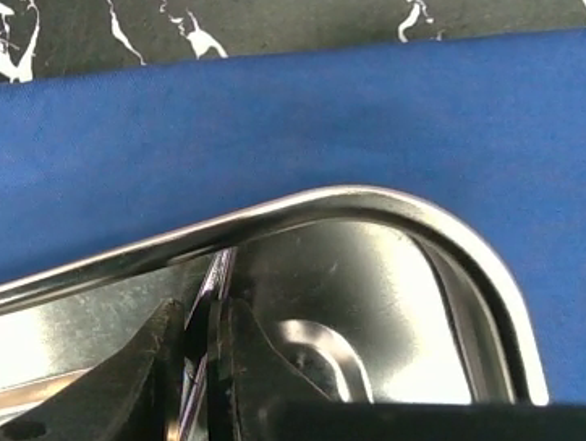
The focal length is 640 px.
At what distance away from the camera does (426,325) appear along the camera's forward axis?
148mm

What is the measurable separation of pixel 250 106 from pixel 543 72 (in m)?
0.061

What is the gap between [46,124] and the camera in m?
0.148

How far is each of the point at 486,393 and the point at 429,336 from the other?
0.017m

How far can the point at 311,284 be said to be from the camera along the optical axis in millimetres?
148

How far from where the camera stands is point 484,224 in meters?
0.143

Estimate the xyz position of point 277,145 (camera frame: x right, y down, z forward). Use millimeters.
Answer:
(-4, -17, 144)

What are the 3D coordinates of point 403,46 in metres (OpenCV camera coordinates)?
(0.023, -0.037, 0.139)

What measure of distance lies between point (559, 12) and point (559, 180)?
37 millimetres

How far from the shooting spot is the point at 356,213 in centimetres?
13.2

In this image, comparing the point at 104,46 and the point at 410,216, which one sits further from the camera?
the point at 104,46

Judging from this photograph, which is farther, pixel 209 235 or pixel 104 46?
pixel 104 46

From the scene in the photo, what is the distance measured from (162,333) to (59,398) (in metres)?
0.032

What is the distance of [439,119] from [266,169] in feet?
0.127

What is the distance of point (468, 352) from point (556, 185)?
0.135ft

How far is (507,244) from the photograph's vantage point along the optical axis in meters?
0.143

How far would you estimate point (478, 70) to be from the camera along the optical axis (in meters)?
0.137

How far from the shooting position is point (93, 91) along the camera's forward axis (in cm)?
14.6

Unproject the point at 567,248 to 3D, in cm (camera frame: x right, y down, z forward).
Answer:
(5.9, 0.6, 14.2)

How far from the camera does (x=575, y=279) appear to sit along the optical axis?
0.471ft
